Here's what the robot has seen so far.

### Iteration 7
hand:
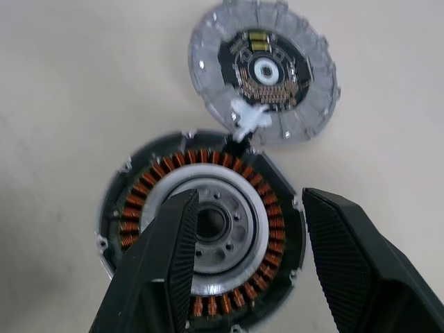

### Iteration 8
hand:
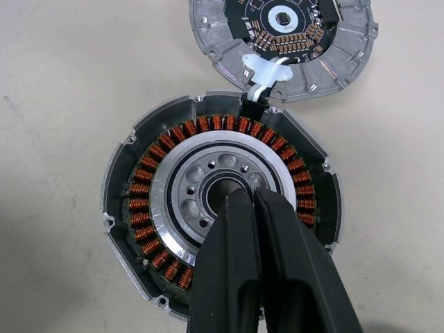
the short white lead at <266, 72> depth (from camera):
125 millimeters
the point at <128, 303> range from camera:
117 millimeters
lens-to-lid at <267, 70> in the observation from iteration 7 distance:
161 millimeters
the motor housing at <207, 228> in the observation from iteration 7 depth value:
127 millimeters
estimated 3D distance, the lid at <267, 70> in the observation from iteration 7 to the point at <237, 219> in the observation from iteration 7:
90 millimeters
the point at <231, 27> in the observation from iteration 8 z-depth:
130 millimeters
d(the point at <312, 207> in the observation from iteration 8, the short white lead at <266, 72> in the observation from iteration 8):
64 millimeters
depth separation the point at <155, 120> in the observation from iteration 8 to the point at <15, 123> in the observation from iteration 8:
20 millimeters
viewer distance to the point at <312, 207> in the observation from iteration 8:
114 millimeters
